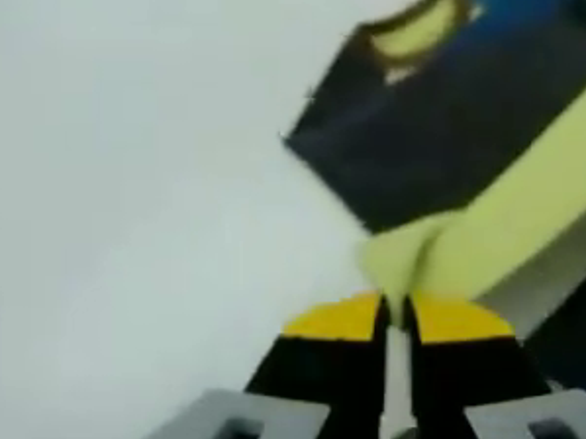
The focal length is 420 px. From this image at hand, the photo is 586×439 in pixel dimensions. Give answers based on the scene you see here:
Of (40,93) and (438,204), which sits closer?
(438,204)

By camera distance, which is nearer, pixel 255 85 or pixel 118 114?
pixel 255 85

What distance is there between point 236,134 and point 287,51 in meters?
0.101

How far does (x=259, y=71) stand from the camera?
0.401 metres

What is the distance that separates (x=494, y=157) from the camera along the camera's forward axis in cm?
30.1

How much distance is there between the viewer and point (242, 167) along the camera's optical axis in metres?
0.373

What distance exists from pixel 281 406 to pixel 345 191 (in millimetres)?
272

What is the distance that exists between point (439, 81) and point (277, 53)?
16.9 centimetres

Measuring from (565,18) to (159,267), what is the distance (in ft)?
1.507

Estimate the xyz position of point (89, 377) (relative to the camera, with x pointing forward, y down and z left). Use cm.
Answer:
(36.0, 16.6, 20.8)

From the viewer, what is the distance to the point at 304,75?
38.4cm

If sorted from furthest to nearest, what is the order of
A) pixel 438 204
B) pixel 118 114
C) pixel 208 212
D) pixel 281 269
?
pixel 118 114
pixel 208 212
pixel 281 269
pixel 438 204

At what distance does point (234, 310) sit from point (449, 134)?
23.0 cm

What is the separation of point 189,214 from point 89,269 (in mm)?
133

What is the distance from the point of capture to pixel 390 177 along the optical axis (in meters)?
0.325

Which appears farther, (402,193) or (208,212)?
(208,212)

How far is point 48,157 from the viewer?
461 mm

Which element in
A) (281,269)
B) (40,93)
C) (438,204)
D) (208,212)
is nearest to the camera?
(438,204)

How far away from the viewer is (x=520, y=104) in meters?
0.305

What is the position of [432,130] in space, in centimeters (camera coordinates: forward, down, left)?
(32.4, -7.2, -11.4)

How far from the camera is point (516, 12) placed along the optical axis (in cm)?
32.8

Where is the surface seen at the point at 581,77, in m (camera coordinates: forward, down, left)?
(0.293, -0.119, -0.257)

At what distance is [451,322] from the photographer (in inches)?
3.82
